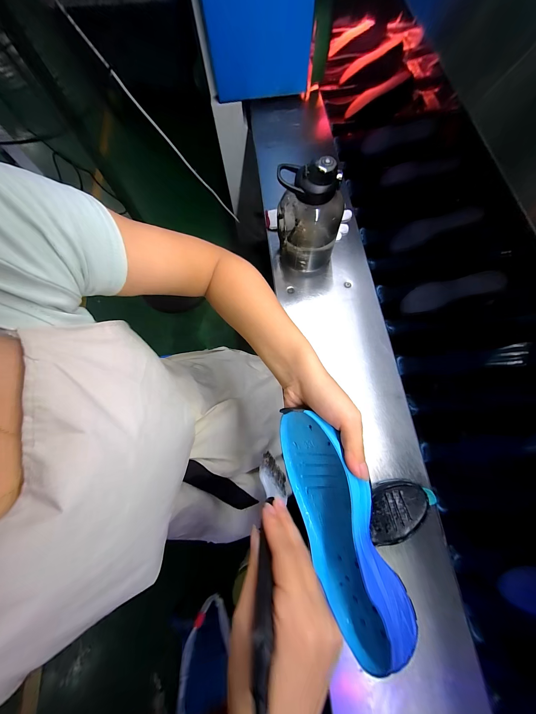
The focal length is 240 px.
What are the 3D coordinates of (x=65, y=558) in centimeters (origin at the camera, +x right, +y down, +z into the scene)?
(-11.5, 11.4, 13.7)

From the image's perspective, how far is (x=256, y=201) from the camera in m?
0.934

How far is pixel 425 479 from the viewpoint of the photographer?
1.487ft

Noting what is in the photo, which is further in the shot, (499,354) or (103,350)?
(499,354)

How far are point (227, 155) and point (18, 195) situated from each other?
1040mm

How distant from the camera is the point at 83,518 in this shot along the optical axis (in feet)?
0.467

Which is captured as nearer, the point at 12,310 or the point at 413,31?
the point at 12,310

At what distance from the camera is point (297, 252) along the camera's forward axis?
57.6 cm

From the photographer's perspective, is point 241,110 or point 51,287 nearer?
point 51,287

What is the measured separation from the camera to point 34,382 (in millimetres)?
138

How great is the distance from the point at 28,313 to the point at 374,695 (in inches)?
26.45

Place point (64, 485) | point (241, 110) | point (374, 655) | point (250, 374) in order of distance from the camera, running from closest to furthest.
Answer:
point (64, 485) < point (374, 655) < point (250, 374) < point (241, 110)

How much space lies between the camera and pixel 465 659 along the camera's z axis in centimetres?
37.1

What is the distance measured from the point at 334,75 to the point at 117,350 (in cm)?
119.0

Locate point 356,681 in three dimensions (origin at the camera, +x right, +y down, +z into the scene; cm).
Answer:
(13.8, 50.9, 38.0)

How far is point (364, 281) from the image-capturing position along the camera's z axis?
57.9 centimetres

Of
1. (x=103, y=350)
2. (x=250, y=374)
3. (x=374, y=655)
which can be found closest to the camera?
(x=103, y=350)

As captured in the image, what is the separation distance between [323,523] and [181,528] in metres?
0.236

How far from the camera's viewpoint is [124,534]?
173 mm

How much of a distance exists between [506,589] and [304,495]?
18.83 inches

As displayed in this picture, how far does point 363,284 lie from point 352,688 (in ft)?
2.369

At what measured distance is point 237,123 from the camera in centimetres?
77.9

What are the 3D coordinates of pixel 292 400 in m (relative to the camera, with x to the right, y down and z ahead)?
(0.025, 0.044, 0.250)
